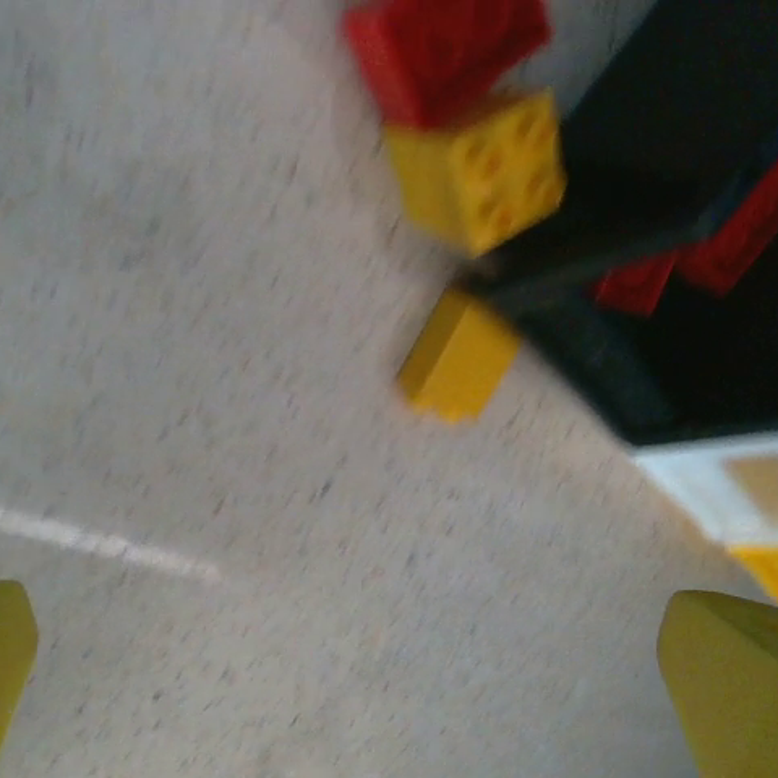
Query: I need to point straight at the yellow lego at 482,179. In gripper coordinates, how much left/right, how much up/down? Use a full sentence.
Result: It's 35 millimetres right and 47 millimetres up in the gripper's frame.
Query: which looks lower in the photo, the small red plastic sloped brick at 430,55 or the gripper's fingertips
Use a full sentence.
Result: The gripper's fingertips are lower in the photo.
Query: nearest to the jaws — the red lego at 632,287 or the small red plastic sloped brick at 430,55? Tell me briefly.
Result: The nearer one: the small red plastic sloped brick.
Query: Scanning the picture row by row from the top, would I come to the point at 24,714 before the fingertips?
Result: No.
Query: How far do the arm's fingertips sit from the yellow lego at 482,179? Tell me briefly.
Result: The yellow lego at 482,179 is 120 millimetres away.
